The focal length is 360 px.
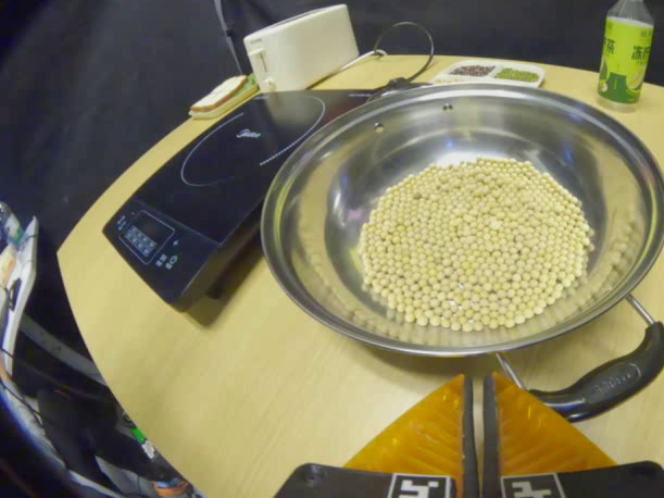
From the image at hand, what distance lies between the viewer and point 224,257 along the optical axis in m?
0.293

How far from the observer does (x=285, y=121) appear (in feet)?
1.333

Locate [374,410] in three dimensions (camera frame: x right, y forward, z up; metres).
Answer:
(0.018, 0.200, -0.115)

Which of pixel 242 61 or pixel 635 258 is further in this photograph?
pixel 242 61

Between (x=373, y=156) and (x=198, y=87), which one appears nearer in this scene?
(x=373, y=156)

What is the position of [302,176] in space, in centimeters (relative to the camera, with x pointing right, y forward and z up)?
(-2.6, 27.0, 6.3)

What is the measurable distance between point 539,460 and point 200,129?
74.0cm

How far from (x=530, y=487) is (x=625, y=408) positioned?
14.8 cm

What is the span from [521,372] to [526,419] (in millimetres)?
96

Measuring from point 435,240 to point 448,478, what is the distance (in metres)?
0.203

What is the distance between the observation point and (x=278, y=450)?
0.204m

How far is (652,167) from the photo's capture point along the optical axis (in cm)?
14.0

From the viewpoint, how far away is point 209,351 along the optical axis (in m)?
0.280

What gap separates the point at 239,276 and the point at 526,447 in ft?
0.936

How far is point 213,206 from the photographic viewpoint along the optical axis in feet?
1.079

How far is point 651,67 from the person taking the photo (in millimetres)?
365

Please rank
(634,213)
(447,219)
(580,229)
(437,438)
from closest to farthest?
(437,438), (634,213), (580,229), (447,219)

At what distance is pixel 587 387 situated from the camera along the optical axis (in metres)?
0.109

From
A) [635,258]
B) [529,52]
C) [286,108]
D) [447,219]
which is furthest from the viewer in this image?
[529,52]

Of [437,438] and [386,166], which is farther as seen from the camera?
[386,166]

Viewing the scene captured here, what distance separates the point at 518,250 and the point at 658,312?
0.381 feet

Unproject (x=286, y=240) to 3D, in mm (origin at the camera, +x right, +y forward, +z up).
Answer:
(-31, 236, 6)

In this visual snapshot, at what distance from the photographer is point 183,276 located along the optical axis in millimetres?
277
